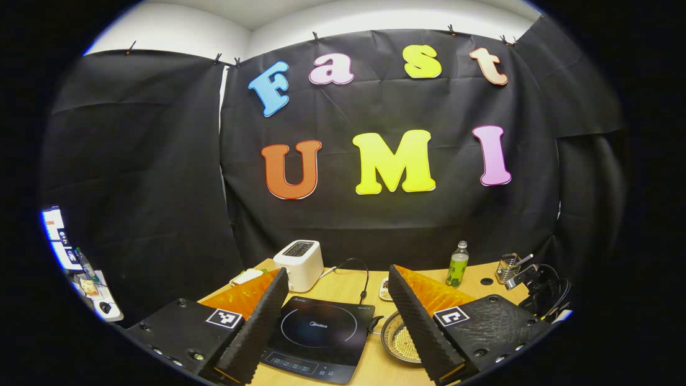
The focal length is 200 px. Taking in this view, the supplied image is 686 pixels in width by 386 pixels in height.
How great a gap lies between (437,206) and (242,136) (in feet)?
3.465

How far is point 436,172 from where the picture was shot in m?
0.764

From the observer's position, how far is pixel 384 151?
81.3cm

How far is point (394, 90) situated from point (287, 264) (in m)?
0.911

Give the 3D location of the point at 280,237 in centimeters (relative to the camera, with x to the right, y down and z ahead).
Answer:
(-31.1, 25.2, 93.0)

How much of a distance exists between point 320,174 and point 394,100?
51.1 cm

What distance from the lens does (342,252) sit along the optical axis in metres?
0.867

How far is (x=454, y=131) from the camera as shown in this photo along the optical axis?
0.721 meters

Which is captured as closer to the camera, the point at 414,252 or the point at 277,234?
the point at 414,252

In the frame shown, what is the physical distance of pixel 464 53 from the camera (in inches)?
24.44

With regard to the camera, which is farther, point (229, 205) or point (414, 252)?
point (229, 205)

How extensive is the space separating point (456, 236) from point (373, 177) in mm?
479

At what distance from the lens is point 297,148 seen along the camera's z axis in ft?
2.947

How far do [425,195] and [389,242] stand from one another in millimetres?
277

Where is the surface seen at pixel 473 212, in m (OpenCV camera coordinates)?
(0.565, 0.102, 0.723)

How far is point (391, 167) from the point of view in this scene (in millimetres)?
812

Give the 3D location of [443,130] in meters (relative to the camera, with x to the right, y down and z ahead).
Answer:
(0.436, -0.303, 0.736)

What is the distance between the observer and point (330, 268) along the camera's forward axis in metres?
0.809

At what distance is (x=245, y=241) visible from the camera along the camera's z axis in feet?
3.215

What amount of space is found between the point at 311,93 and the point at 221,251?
105.2 centimetres

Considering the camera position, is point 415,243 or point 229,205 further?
point 229,205
